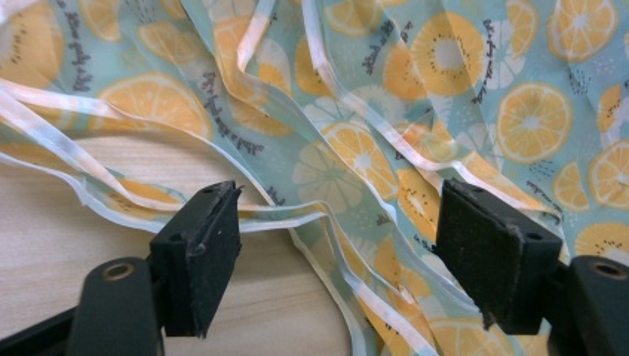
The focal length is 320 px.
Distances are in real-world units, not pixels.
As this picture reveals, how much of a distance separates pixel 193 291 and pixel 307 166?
0.308ft

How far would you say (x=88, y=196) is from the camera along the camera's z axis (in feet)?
0.403

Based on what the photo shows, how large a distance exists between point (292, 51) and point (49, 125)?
10.7 centimetres

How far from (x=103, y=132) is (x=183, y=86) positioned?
4.0 cm

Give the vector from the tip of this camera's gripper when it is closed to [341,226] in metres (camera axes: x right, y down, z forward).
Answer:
(0.003, 0.015, 0.035)

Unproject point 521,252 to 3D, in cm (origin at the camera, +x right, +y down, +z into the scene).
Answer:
(4.3, 1.6, 6.7)

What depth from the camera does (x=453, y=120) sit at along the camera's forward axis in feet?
0.592

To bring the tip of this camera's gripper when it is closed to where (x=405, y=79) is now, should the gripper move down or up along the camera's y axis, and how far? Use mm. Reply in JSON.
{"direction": "up", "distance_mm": 56}

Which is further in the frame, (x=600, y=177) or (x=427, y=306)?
(x=600, y=177)

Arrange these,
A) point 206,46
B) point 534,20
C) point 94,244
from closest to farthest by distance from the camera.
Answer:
point 94,244
point 206,46
point 534,20

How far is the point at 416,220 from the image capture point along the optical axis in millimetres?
159

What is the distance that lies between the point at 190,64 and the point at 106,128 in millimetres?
48

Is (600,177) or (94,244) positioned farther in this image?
(600,177)

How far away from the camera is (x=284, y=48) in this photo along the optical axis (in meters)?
0.159

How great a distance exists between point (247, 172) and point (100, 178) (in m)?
0.058

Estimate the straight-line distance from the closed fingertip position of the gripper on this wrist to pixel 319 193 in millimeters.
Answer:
38

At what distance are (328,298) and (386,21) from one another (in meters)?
0.129

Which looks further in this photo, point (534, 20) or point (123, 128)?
point (534, 20)

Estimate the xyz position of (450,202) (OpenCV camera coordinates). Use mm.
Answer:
(39, 7, 93)

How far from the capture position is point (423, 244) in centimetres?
15.3

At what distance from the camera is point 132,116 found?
5.39 inches

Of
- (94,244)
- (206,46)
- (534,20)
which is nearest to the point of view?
(94,244)

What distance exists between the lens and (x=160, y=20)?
157 mm

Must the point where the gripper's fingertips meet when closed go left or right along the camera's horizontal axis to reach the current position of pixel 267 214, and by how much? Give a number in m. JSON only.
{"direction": "left", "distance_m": 0.030}

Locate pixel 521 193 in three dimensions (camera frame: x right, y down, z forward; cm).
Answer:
(11.7, 0.9, 18.1)

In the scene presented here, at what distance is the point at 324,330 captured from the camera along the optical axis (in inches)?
5.70

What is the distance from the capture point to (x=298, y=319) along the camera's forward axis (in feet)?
0.467
